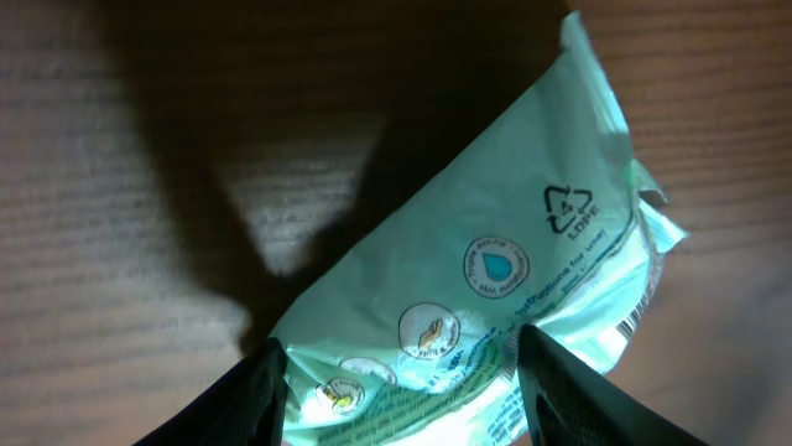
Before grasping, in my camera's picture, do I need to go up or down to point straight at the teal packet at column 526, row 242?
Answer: up
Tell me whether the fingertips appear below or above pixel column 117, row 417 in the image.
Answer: above
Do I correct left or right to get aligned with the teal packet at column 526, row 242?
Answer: right
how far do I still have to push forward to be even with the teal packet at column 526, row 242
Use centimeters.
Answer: around 1.1 centimetres
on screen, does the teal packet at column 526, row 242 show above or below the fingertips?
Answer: above
